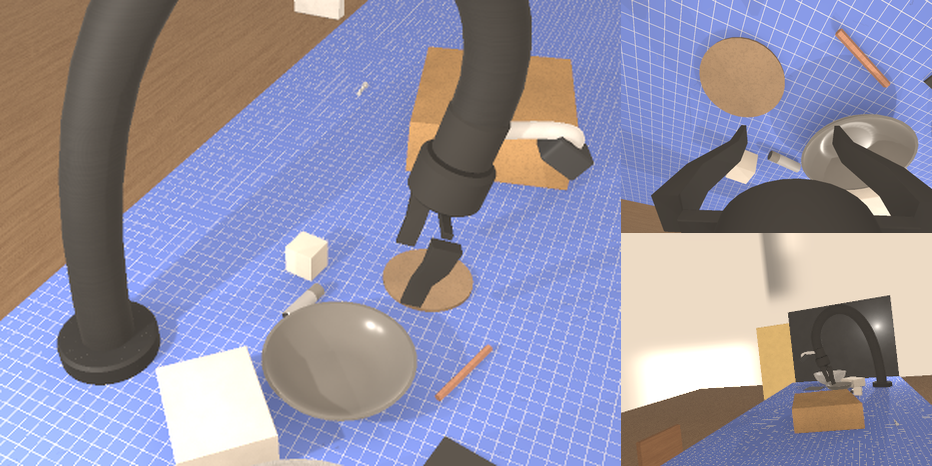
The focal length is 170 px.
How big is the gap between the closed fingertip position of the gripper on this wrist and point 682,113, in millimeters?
144

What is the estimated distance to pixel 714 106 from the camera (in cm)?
21.0

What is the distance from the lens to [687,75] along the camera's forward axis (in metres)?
0.187

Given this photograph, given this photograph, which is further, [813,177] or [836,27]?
[813,177]

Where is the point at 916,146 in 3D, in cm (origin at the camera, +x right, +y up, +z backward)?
(15.6, -3.4, -19.4)

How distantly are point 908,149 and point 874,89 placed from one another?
0.284 feet

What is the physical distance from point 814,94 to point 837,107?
0.109 feet

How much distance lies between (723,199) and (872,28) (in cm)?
35.6

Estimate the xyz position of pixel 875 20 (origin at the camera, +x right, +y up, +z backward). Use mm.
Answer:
(85, 83, -150)

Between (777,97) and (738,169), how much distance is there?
112mm

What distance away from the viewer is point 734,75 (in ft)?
0.592

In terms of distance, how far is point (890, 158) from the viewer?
0.747 feet

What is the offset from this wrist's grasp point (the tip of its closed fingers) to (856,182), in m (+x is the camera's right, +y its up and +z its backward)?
(0.102, -0.078, -0.090)

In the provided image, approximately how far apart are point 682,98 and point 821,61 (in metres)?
0.163

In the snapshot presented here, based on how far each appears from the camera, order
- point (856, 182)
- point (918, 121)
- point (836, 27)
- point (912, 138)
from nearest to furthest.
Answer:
point (836, 27), point (912, 138), point (918, 121), point (856, 182)

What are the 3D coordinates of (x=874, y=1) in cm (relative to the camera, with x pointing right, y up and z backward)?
(8.0, 9.4, -14.2)

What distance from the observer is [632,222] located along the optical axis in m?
1.997

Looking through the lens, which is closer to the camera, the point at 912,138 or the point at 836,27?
the point at 836,27

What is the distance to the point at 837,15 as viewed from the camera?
149mm

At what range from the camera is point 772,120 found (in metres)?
0.219

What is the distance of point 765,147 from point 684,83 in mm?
130

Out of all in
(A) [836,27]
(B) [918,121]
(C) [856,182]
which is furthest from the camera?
(C) [856,182]

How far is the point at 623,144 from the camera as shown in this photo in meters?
0.256

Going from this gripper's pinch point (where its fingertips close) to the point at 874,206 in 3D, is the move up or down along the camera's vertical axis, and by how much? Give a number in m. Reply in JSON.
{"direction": "down", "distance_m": 0.116}

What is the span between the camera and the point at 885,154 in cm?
23.1

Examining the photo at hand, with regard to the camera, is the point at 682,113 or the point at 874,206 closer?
the point at 682,113

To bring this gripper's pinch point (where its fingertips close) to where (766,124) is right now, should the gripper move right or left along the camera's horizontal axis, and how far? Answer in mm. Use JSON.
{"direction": "left", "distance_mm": 25}
